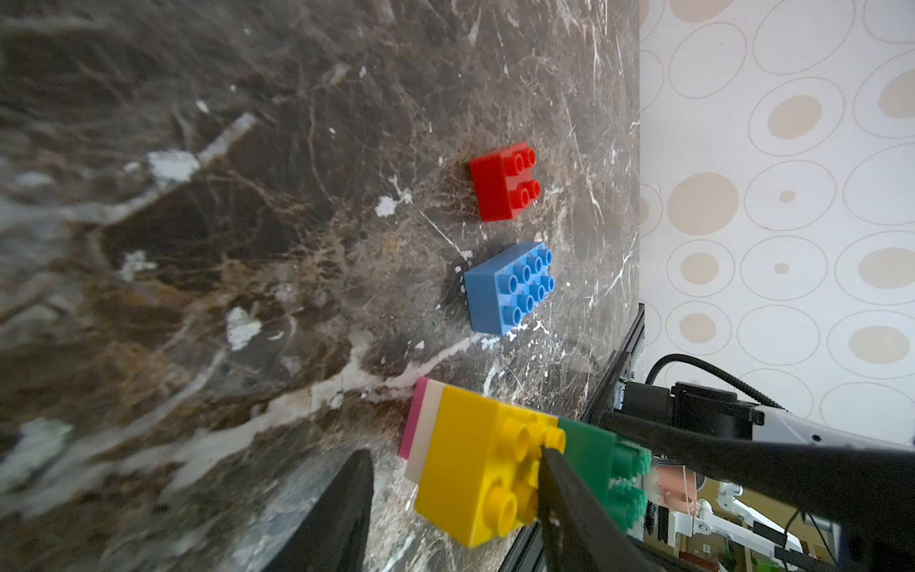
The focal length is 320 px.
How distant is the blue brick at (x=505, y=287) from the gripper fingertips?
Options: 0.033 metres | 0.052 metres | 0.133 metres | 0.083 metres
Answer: 0.083 metres
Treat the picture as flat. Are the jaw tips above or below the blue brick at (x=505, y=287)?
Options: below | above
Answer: below
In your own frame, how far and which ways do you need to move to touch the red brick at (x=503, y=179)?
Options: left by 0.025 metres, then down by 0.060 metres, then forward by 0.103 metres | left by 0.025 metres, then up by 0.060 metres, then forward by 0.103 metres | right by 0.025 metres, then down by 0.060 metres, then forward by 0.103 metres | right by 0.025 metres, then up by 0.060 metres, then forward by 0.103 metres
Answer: right by 0.025 metres, then up by 0.060 metres, then forward by 0.103 metres
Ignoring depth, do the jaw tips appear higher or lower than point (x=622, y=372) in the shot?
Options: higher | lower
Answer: lower
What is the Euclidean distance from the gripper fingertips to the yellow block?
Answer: 0.015 metres
